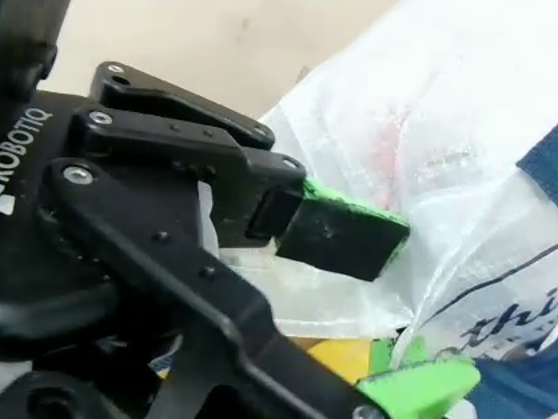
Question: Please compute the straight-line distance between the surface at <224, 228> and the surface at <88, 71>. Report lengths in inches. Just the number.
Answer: 12.3

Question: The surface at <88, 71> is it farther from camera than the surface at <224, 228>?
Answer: yes

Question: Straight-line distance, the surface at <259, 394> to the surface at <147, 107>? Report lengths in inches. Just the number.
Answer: 3.3

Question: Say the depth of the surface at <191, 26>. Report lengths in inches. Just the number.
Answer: 14.1

